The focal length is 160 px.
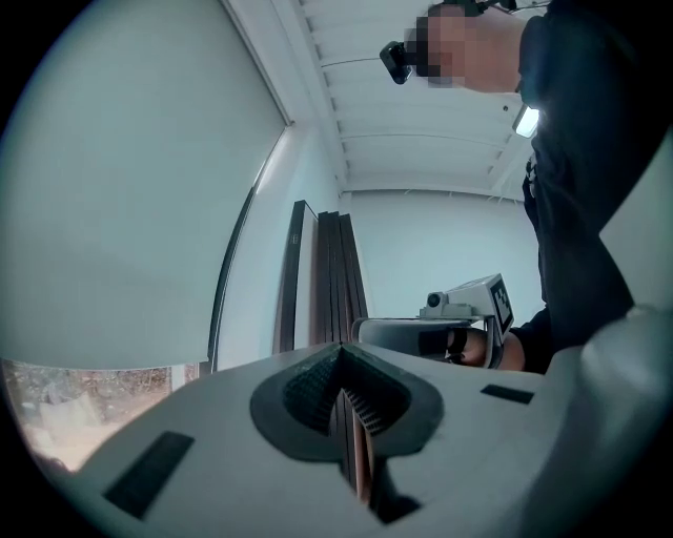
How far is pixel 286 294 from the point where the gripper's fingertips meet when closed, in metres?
0.601

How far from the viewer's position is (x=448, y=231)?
61.51 inches

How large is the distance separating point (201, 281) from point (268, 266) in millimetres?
318

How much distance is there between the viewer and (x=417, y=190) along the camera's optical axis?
179.7 centimetres

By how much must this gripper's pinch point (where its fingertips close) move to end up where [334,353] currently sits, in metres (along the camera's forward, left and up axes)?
(-0.014, 0.009, -0.001)

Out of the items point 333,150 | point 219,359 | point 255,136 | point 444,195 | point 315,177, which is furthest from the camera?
point 444,195

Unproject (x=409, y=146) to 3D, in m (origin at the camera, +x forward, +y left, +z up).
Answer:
(1.340, -0.764, 1.292)

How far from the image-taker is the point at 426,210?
1696 mm

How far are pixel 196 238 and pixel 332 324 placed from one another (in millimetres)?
709

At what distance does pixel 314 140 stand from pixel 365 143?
2.194 ft

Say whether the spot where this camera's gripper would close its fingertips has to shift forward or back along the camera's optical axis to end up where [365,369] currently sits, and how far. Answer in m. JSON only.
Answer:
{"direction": "back", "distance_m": 0.027}

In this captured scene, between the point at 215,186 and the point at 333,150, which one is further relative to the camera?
the point at 333,150

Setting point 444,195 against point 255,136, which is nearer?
point 255,136

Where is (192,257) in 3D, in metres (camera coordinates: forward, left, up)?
(0.530, 0.601, 0.046)

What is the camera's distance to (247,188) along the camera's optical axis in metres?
0.785

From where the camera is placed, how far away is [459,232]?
153.2cm

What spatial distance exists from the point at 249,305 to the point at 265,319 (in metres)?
0.098

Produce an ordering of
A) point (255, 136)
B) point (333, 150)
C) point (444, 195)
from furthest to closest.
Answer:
1. point (444, 195)
2. point (333, 150)
3. point (255, 136)

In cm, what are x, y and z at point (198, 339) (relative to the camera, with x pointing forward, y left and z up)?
(53.0, 60.7, -31.2)

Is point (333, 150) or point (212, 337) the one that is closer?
point (212, 337)

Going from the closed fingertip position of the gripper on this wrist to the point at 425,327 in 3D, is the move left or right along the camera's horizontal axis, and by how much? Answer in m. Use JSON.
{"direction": "right", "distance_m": 0.061}

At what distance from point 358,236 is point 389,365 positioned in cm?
175.8

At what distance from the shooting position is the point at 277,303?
664 mm

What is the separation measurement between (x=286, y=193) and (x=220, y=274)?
0.528m

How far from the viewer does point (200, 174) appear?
0.498 m

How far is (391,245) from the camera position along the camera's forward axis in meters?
1.655

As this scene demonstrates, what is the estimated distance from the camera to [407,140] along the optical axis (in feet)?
4.192
